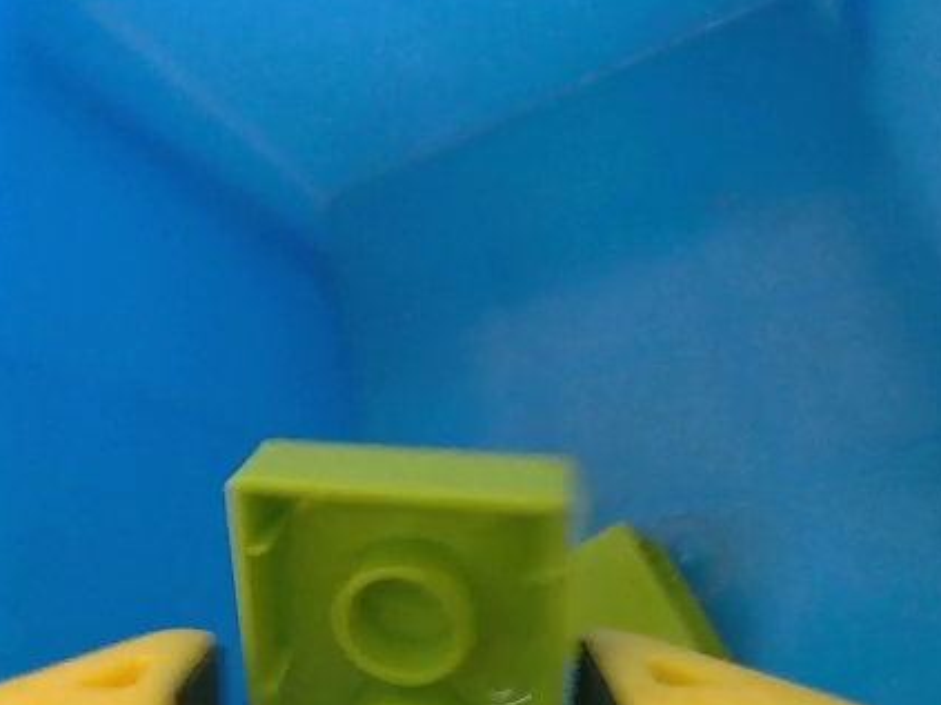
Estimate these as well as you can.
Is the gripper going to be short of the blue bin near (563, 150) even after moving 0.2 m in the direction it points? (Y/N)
N
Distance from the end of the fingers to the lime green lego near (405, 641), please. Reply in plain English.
The gap is 0.007 m.
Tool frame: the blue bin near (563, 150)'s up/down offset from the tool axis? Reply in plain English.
Go 0.024 m up.
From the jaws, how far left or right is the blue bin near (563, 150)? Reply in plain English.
0.039 m right to line up with the blue bin near (563, 150).
